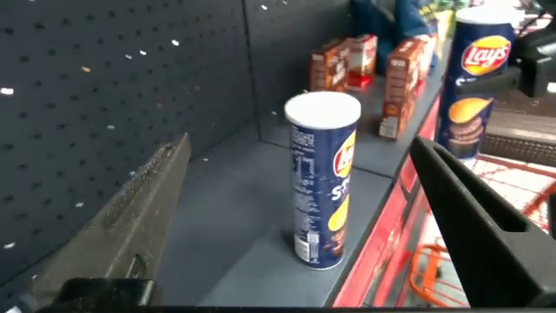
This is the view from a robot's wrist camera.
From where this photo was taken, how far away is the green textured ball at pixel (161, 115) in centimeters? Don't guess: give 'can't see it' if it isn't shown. can't see it
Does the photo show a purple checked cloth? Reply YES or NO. NO
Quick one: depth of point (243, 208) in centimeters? 42.6cm
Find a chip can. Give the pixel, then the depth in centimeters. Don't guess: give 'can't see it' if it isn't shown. (323, 178), 29.2cm
